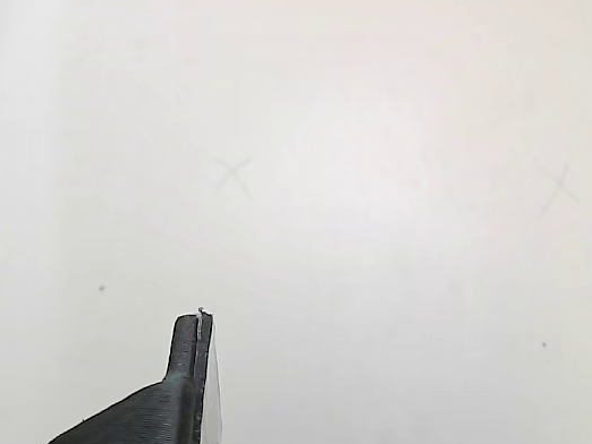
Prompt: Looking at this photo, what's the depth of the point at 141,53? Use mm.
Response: 250 millimeters

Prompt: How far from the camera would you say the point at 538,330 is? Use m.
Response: 0.228 meters

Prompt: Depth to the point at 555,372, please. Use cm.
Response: 22.4 centimeters

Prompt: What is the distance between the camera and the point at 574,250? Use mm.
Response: 239 millimeters

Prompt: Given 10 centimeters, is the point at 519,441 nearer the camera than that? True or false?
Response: false

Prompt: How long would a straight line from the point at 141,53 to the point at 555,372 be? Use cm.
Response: 16.8 centimeters

